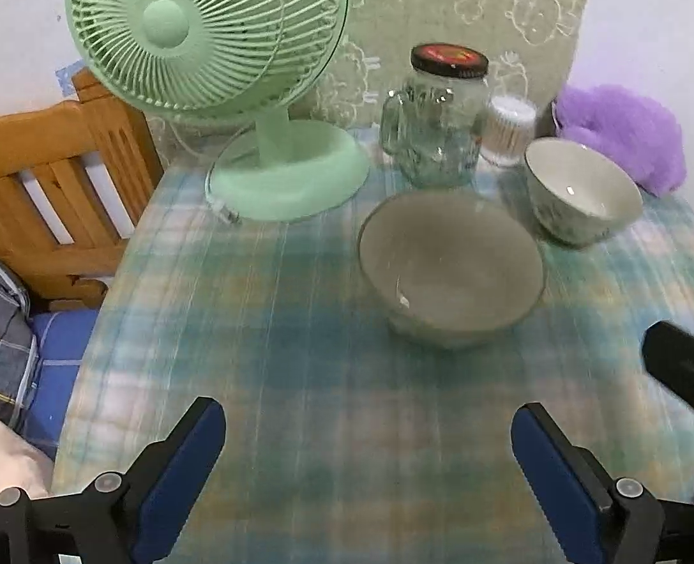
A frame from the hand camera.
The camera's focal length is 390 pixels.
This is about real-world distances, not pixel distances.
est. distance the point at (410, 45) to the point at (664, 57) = 36 centimeters.
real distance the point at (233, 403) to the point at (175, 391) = 5 centimeters.
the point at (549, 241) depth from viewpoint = 35 centimeters.
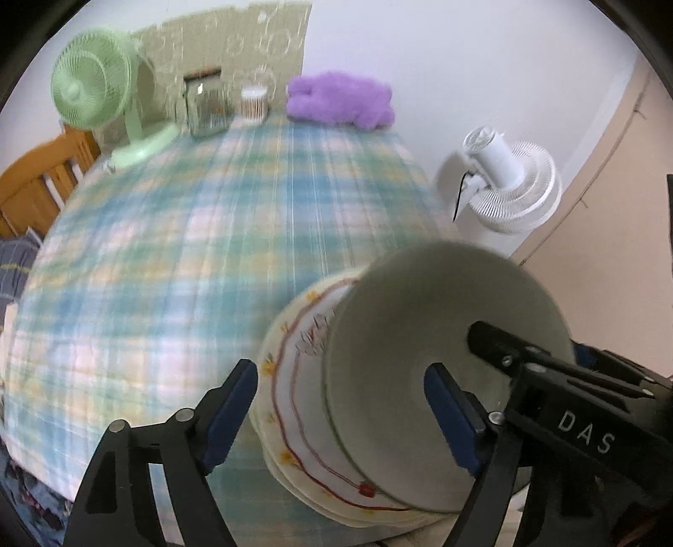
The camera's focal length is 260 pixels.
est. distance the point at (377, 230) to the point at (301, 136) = 27 centimeters.
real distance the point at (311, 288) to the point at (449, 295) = 11 centimeters.
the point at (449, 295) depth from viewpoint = 13 centimeters.
